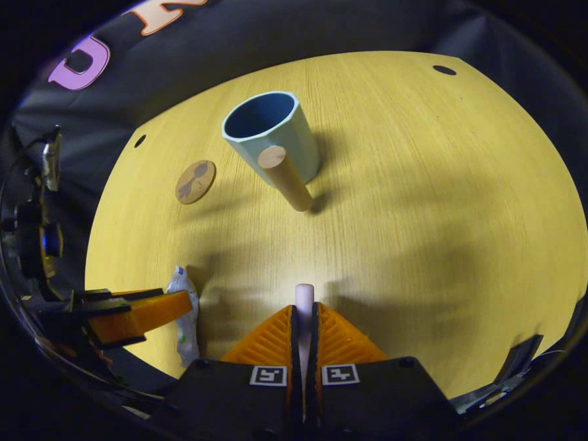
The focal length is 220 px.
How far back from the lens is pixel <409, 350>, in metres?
0.135 m
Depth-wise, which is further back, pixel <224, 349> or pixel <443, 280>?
pixel <224, 349>
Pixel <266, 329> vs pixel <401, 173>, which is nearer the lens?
pixel <266, 329>
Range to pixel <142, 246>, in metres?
0.299 m
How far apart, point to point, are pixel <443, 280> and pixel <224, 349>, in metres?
0.246 m
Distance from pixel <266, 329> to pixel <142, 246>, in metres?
0.315 m
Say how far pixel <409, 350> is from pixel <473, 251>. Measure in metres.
0.123 m
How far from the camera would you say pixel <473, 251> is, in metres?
0.146 m
